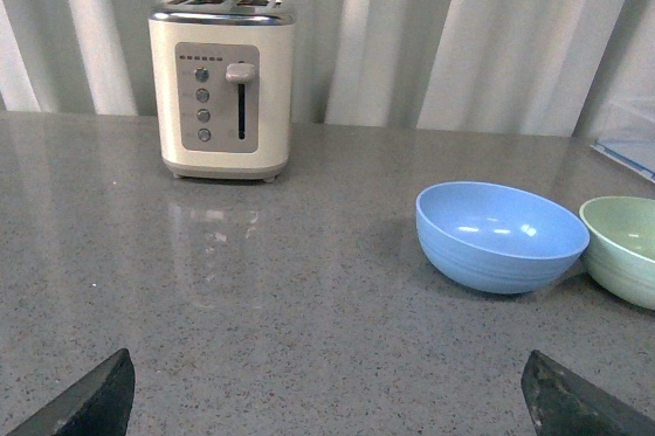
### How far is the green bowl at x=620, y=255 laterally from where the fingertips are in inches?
right by 9.8 in

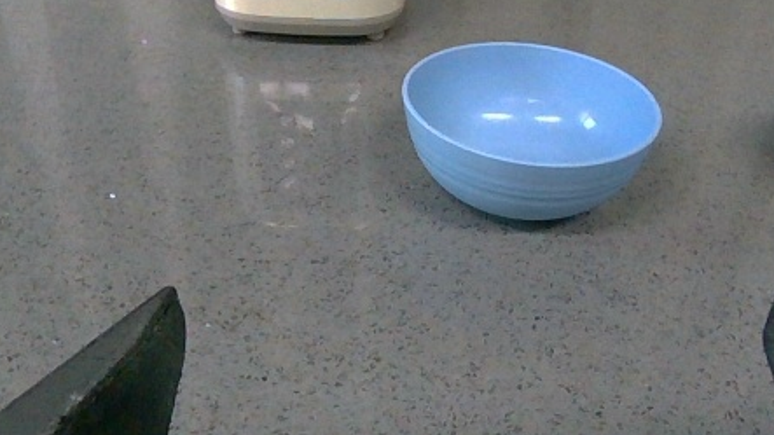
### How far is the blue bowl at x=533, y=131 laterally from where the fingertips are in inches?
right by 2.8 in

